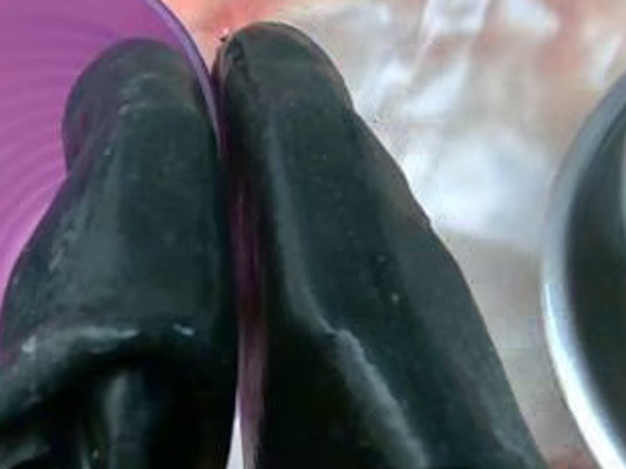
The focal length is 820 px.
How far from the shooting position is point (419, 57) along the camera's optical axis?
28.2 centimetres

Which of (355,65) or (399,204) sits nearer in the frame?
(399,204)

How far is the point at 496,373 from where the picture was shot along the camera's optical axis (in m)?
0.068

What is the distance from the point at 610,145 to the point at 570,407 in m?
0.061

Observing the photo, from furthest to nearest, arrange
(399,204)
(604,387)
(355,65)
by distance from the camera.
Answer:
(355,65)
(604,387)
(399,204)

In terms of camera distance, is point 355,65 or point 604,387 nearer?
point 604,387

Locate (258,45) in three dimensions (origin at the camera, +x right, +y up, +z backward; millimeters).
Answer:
(-6, 20, -85)

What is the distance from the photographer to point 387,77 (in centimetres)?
28.2

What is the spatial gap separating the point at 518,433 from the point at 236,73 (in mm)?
42

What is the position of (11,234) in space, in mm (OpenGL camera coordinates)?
(-50, 0, -130)

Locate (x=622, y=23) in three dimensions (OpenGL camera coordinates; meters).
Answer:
(0.095, 0.066, -0.265)

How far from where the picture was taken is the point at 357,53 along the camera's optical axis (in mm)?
292

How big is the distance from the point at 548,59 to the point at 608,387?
121mm

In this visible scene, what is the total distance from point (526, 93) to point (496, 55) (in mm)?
21

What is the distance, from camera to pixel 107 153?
6.5 centimetres

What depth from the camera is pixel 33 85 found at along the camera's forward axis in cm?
11.8

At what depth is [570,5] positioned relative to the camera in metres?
0.277

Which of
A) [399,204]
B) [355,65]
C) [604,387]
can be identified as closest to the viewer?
[399,204]

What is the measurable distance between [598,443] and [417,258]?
0.126 meters

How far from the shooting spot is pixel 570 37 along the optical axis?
0.267 metres

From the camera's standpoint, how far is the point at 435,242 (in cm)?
6.8
